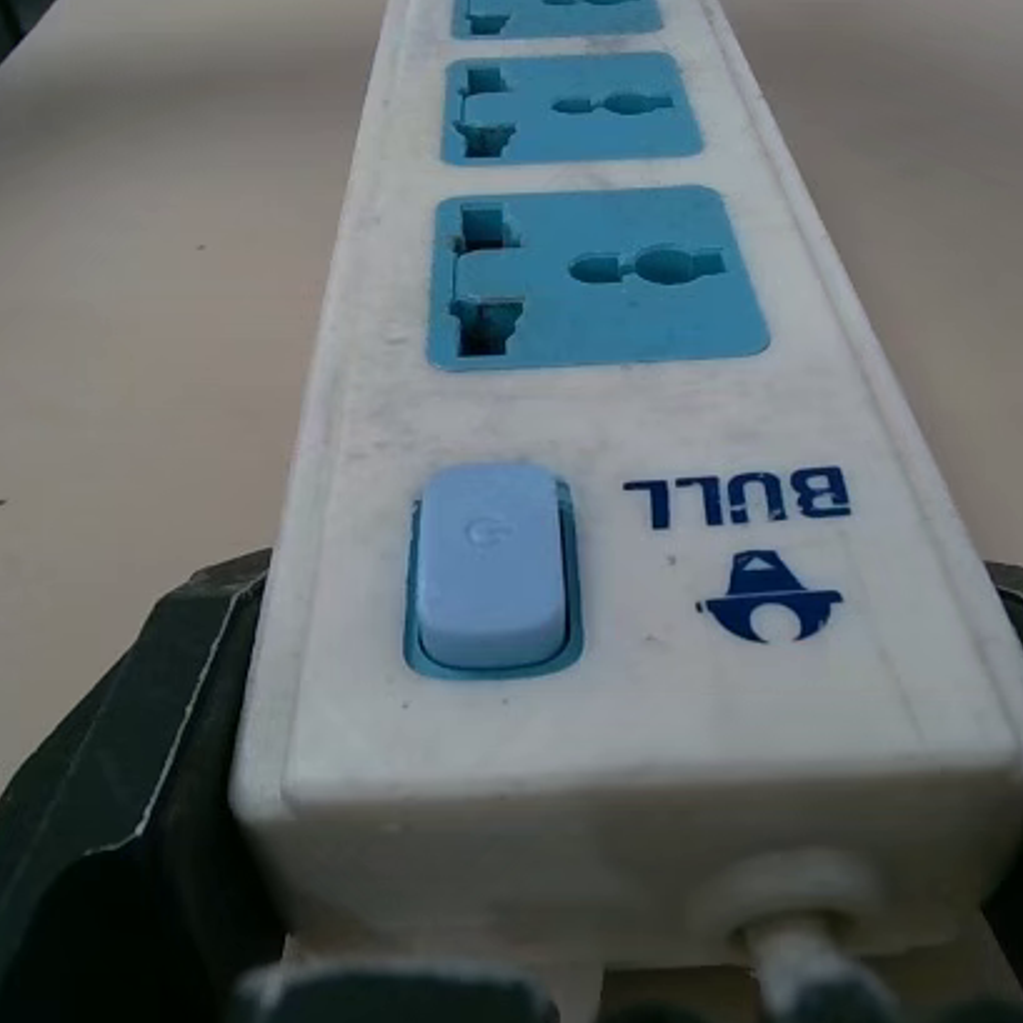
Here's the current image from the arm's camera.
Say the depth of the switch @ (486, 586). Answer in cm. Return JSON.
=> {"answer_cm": 6.9}
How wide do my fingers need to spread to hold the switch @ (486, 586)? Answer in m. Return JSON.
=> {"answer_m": 0.010}
